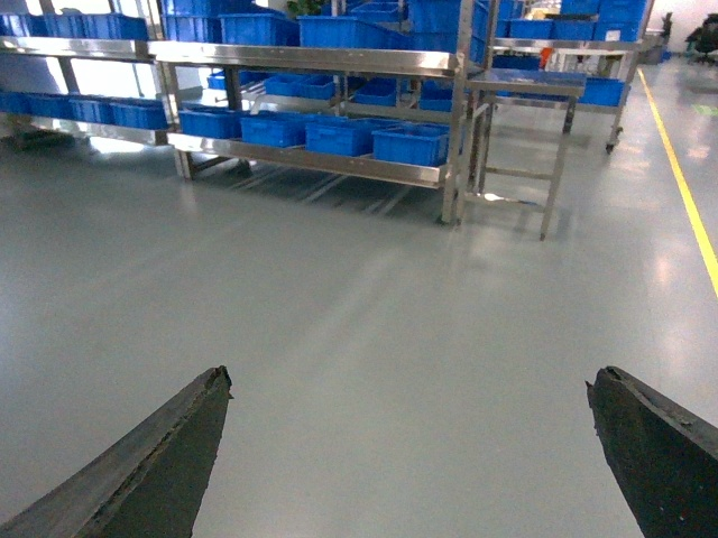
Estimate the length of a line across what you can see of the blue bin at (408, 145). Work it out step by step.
Physical size ≈ 39.9 cm
Endpoints: (374, 145), (448, 145)
Apparent size = 448 - 374 = 74 px
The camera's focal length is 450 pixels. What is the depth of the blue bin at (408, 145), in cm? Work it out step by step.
Depth = focal length * physical size / apparent size = 450 * 39.9 / 74 = 242.6 cm
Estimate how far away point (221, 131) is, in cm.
276.7
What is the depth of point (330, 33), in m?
2.245
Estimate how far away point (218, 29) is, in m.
2.511
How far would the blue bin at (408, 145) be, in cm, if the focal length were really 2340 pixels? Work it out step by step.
Depth = focal length * physical size / apparent size = 2340 * 39.9 / 74 = 1261.7 cm
